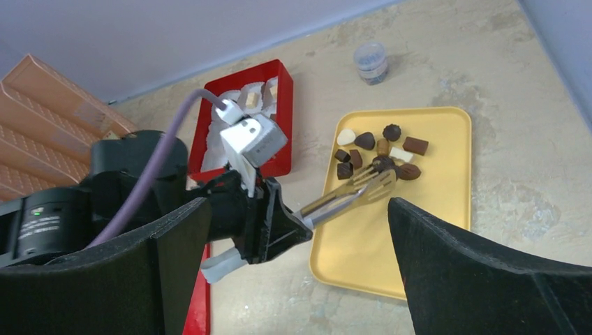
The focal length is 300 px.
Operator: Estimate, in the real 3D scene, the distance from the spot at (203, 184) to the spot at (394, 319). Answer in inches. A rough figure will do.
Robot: approximately 12in
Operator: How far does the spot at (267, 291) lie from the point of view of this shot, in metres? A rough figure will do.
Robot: approximately 0.49m
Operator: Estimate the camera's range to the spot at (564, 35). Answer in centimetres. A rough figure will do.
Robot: approximately 47cm
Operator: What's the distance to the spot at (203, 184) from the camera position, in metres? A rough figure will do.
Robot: approximately 0.30m
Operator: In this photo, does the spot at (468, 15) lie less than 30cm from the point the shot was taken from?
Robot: no
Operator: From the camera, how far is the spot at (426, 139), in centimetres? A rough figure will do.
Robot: approximately 49cm
